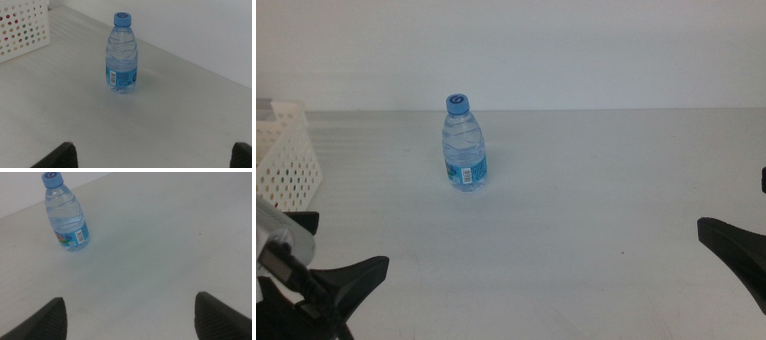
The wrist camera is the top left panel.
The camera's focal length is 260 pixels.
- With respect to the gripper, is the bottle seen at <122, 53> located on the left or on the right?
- left
